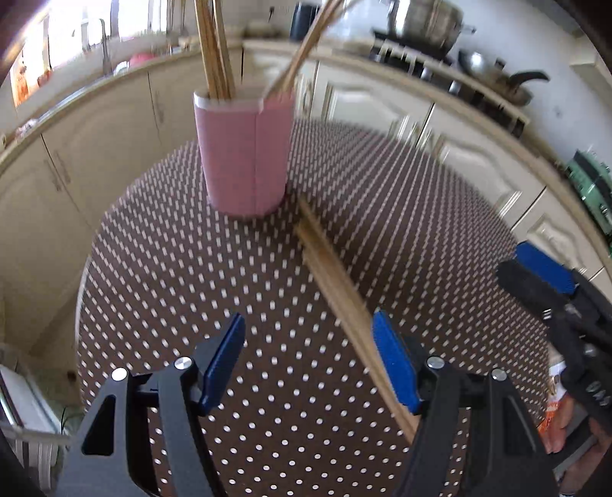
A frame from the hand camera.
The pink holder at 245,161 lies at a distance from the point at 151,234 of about 12 cm.
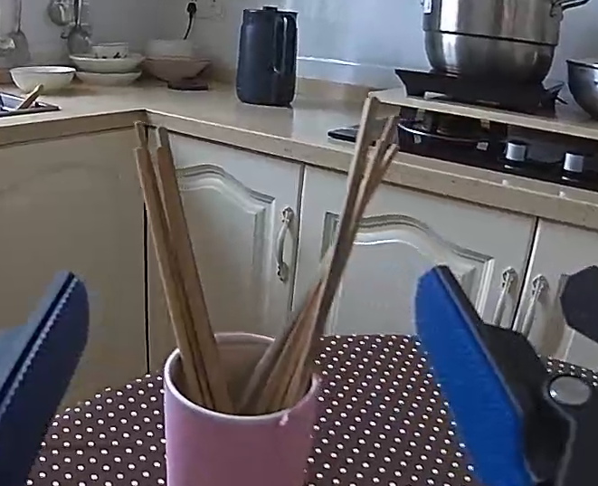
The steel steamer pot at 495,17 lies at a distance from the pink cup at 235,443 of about 89 cm.
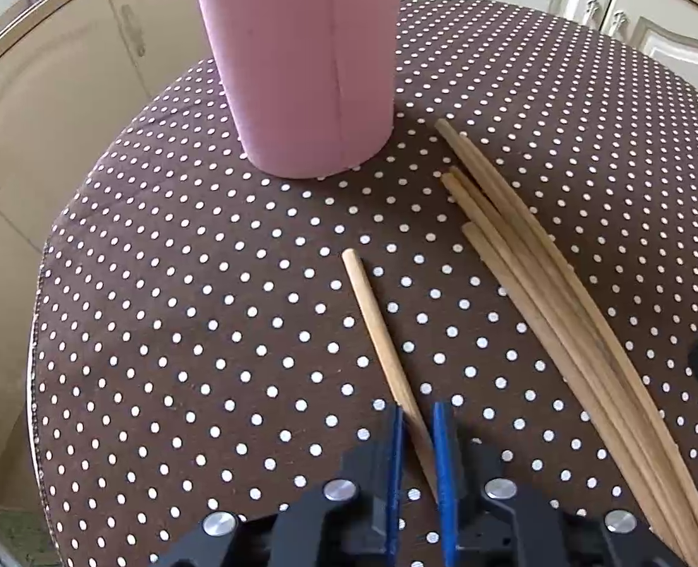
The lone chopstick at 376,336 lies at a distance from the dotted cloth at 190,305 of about 8 cm.
